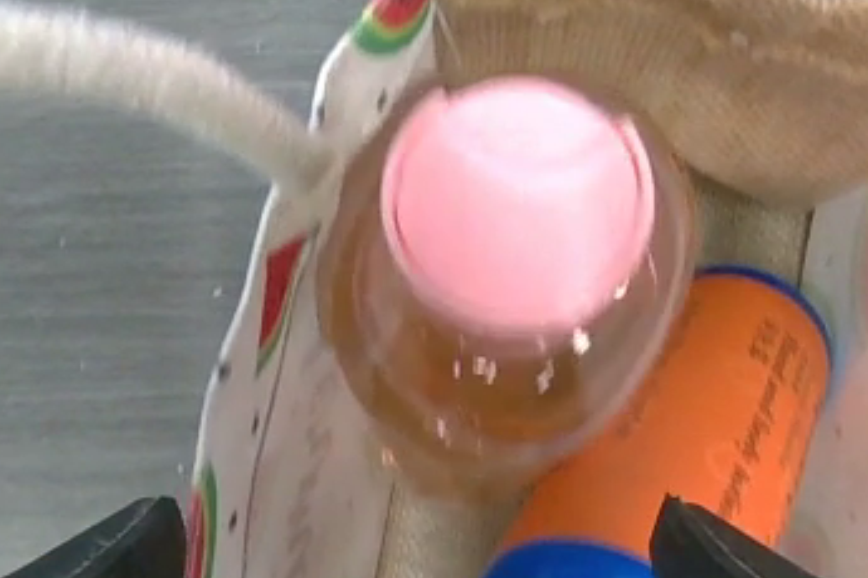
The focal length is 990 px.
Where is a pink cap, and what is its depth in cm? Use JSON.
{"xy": [519, 207], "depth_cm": 10.8}
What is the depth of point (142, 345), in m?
0.32
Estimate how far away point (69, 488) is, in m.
0.32
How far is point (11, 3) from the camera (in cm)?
31.8
